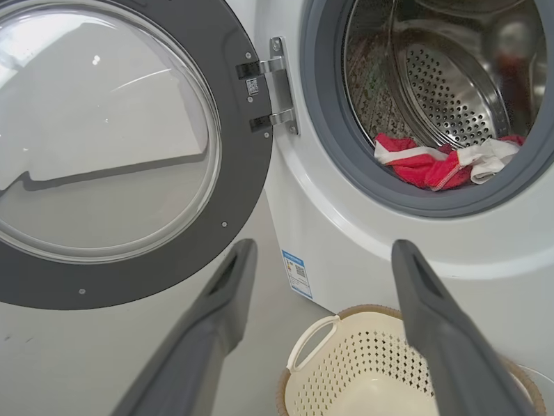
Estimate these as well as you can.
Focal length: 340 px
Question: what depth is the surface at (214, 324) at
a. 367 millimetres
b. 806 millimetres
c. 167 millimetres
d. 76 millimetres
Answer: d

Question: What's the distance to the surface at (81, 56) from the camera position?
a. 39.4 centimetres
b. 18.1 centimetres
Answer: a

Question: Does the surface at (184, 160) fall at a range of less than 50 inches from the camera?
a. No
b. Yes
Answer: b

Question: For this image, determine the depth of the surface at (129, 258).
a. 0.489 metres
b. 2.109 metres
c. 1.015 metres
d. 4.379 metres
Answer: a

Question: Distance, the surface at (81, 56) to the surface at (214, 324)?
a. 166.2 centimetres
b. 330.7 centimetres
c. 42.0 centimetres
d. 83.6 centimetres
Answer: c

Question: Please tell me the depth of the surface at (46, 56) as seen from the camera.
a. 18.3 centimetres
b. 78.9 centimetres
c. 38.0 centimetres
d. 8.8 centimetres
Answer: c

